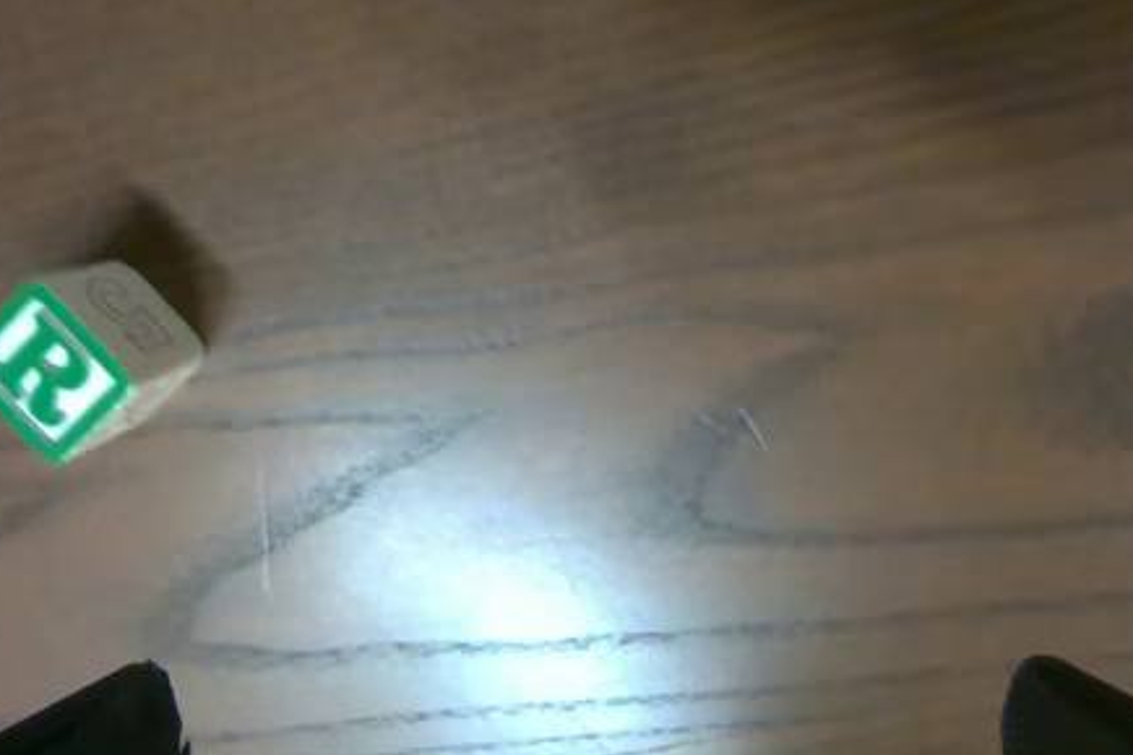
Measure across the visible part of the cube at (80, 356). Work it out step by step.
Actual span ≈ 4.1 cm
Edge pixels: (10, 426), (150, 287)
Span in pixels = √((150 − 10)² + (426 − 287)²) = 197 px
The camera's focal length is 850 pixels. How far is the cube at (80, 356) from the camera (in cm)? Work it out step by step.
Distance = focal length × actual span ÷ span in pixels = 850 × 4.1 ÷ 197 = 17.7 cm
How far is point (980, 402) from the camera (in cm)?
18.8
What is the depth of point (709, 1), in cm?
17.0
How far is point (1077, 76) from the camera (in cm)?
16.8
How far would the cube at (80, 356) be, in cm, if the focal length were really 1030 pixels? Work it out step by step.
Distance = focal length × actual span ÷ span in pixels = 1030 × 4.1 ÷ 197 = 21.4 cm
